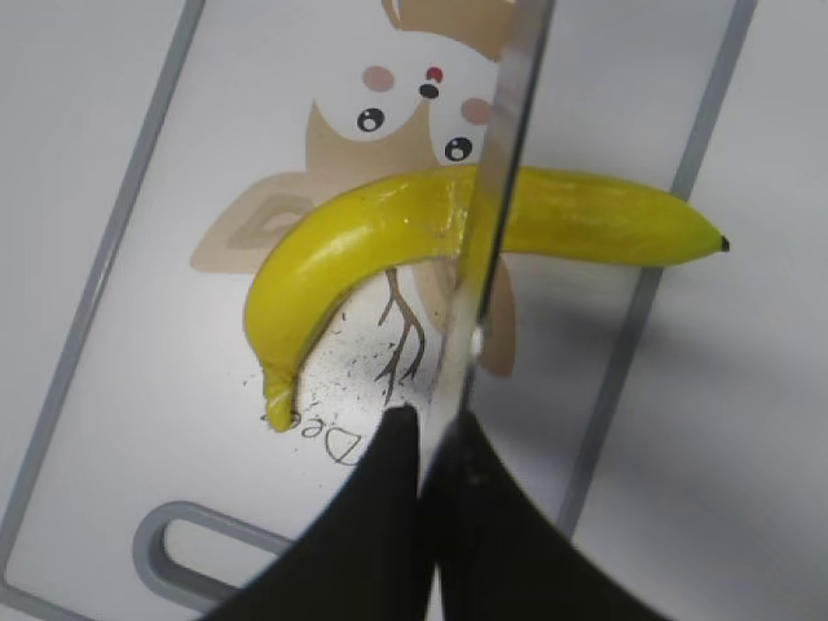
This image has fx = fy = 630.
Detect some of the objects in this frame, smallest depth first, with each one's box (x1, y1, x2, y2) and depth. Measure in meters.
1. yellow banana: [246, 166, 728, 431], 0.232 m
2. white cutting board: [8, 0, 731, 620], 0.272 m

